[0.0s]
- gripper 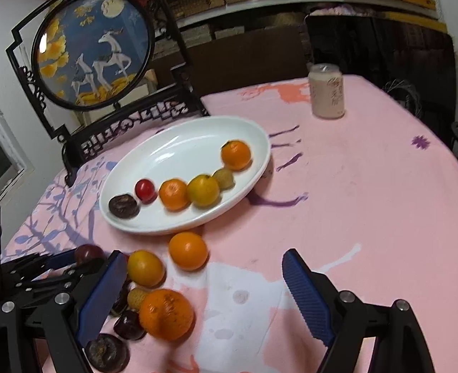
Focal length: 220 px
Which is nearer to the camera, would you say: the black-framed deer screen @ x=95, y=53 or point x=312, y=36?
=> the black-framed deer screen @ x=95, y=53
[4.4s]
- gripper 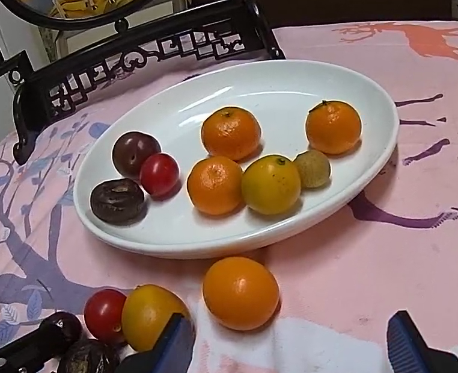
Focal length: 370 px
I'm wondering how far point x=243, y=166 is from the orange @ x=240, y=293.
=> 136mm
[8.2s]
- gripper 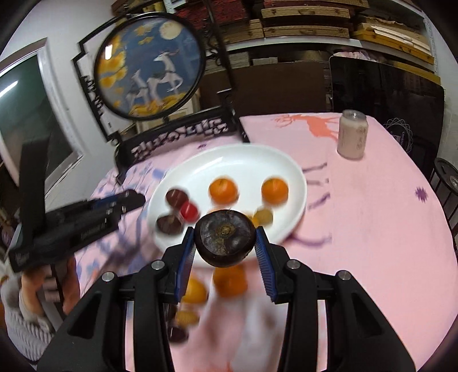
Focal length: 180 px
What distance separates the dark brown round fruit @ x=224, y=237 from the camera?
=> 106mm
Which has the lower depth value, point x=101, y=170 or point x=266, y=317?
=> point x=266, y=317
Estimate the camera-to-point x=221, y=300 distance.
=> 175mm
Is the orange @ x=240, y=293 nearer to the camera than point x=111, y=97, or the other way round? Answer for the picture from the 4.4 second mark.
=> the orange @ x=240, y=293
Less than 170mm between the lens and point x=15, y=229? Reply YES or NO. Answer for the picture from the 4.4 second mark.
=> NO
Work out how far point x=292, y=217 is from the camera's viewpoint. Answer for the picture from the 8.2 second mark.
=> 211mm
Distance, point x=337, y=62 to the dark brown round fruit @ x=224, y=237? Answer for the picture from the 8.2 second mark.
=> 1052mm
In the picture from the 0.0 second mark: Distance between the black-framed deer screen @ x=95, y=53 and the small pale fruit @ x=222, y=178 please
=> 424mm
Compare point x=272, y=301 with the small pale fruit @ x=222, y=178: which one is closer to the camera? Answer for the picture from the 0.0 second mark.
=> point x=272, y=301
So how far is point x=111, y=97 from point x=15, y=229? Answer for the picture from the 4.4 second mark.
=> 262mm
